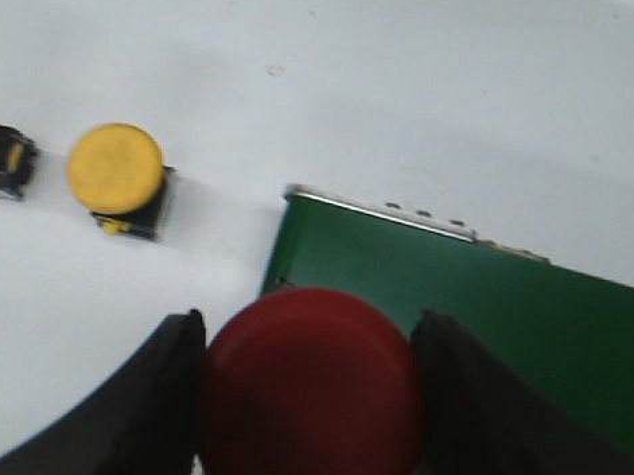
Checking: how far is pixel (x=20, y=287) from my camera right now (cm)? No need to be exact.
It's 32 cm away.

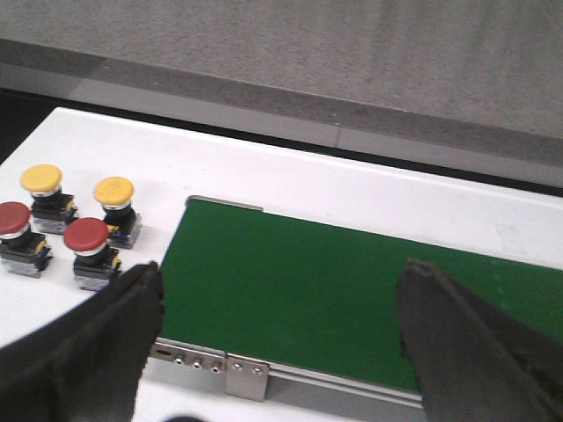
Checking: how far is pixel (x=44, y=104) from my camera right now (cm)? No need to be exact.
It's 66 cm away.

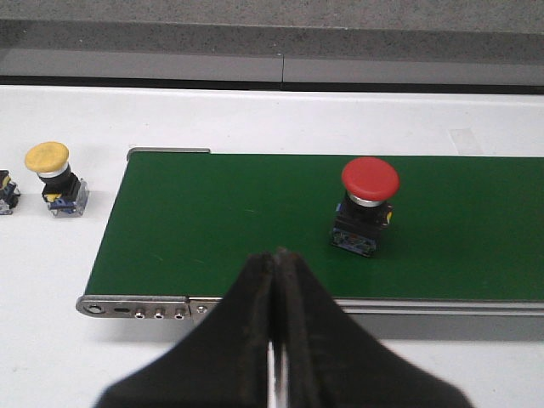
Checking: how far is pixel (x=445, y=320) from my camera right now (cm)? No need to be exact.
It's 37 cm away.

